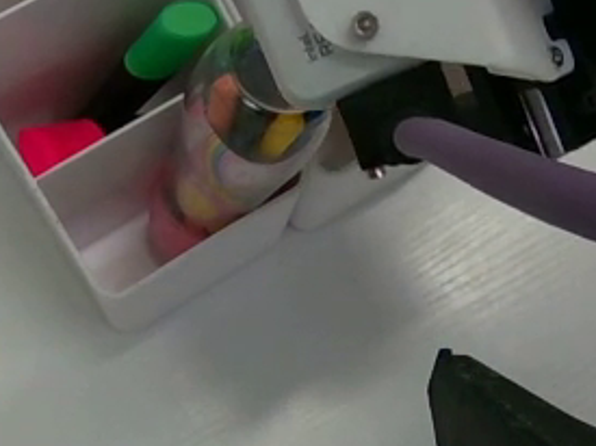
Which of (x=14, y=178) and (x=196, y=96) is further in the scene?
(x=14, y=178)

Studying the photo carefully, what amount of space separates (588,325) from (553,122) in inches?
8.50

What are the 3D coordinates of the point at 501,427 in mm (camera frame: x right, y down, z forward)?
(26, 27, 112)

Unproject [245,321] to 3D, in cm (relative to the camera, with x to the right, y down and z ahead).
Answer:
(-2.4, 4.4, 37.9)

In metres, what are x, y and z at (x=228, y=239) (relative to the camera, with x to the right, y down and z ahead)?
(-0.028, 0.007, 0.331)

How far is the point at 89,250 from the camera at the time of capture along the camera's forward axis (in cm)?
37.7

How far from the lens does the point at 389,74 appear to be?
17.3 cm

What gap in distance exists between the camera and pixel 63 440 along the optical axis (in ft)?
1.153

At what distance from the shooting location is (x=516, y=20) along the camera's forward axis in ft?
0.585

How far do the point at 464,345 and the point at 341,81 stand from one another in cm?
24.2

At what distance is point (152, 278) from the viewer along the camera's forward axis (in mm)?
312

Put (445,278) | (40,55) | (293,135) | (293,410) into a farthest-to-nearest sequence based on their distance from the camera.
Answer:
(445,278) → (293,410) → (40,55) → (293,135)

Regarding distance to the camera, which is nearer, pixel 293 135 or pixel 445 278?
pixel 293 135

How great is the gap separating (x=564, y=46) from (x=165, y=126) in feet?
0.526

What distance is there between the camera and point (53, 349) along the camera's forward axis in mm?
364

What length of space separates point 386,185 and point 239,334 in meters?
0.100

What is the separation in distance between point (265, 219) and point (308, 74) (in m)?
0.173

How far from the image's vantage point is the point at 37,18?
0.993 feet

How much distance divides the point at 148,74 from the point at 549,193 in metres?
0.232

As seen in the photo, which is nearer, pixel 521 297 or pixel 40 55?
pixel 40 55

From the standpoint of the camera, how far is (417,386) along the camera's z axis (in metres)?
0.379

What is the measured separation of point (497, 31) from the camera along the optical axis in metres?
0.166

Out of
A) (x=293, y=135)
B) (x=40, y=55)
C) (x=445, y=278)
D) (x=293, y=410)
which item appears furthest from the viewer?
(x=445, y=278)
